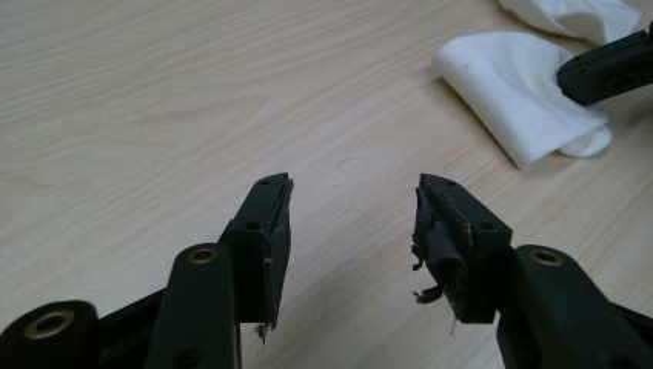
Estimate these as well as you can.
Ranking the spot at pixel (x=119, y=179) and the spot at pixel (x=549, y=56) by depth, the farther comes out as the spot at pixel (x=549, y=56).
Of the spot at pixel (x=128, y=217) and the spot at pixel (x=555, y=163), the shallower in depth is the spot at pixel (x=128, y=217).
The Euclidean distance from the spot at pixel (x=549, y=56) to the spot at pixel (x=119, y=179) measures 24.8 centimetres.
